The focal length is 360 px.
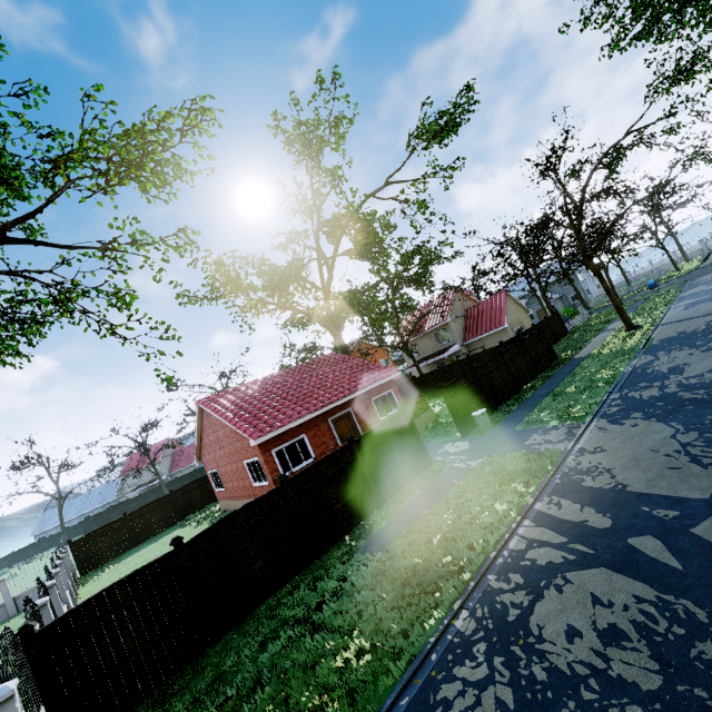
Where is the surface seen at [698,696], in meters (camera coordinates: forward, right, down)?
(3.62, 3.48, 3.47)

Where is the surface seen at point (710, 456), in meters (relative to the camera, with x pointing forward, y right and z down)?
(7.25, 7.22, 2.05)

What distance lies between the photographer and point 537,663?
4695 mm

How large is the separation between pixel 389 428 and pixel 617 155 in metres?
23.4

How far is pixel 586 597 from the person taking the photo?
533 centimetres

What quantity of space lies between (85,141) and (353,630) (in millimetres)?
19077

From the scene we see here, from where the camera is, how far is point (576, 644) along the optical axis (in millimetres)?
4711

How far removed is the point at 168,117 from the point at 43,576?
136ft

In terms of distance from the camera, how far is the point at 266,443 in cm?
1698

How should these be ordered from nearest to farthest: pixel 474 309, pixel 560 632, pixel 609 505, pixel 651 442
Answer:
pixel 560 632 → pixel 609 505 → pixel 651 442 → pixel 474 309

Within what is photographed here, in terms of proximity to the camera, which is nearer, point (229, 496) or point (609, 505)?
point (609, 505)

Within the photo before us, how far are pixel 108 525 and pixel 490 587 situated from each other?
94.5ft

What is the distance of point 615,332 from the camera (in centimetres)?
2492

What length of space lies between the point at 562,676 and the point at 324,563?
640 cm

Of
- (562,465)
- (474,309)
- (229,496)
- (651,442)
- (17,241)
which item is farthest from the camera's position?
(474,309)

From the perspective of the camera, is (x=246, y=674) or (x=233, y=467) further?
(x=233, y=467)

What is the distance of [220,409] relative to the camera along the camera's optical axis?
18922 mm

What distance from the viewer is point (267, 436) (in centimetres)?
1648

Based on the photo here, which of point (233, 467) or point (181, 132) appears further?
point (233, 467)

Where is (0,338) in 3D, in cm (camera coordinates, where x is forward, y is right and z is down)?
(2011, -2008, -97)

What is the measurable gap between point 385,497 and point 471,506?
359cm

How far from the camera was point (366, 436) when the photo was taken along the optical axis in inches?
500

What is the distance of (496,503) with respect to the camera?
9.04 m
